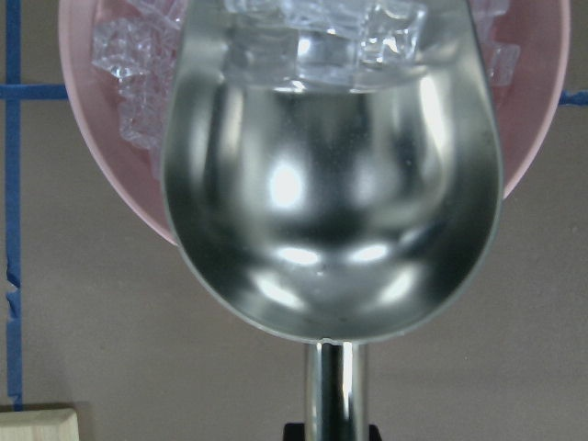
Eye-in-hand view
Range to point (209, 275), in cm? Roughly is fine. 13 centimetres.
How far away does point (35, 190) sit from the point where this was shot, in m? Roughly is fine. 0.28 metres.
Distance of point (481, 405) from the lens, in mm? 270 millimetres.
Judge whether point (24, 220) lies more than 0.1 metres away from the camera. Yes.
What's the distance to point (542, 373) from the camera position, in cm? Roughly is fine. 27 centimetres.
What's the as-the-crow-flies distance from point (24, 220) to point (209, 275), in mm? 210 millimetres.
